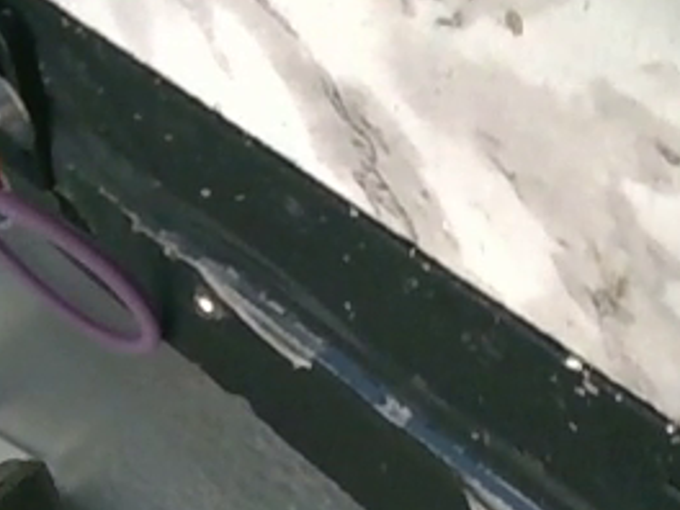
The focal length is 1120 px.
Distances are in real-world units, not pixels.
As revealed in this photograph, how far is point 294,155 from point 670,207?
113 millimetres

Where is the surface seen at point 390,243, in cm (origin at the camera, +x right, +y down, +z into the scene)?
(1.2, -0.3, 27.1)

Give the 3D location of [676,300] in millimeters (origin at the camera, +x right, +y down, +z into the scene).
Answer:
(62, 8, 204)

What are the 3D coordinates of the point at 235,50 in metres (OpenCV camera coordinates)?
(-0.025, -0.049, 0.277)

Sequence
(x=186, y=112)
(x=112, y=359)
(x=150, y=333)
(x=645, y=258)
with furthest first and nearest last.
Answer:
(x=112, y=359) → (x=150, y=333) → (x=186, y=112) → (x=645, y=258)

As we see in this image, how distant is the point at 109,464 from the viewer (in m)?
0.592

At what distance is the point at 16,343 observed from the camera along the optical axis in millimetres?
600

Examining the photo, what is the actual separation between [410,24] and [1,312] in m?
0.423

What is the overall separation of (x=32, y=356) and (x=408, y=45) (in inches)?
16.43

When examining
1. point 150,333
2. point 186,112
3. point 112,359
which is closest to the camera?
point 186,112

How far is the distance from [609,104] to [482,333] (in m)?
0.082

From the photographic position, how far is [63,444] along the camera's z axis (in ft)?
2.134

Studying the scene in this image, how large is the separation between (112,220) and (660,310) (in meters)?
0.231

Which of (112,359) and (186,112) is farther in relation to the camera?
(112,359)

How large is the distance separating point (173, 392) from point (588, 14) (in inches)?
11.69

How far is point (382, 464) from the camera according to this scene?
33.0 cm

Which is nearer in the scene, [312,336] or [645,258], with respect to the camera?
[645,258]

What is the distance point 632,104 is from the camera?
18.8cm

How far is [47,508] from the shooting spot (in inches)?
5.84

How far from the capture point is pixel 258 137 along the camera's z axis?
0.970 feet

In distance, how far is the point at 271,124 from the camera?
0.925 feet

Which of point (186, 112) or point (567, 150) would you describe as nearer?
point (567, 150)

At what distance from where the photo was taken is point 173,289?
38.3cm
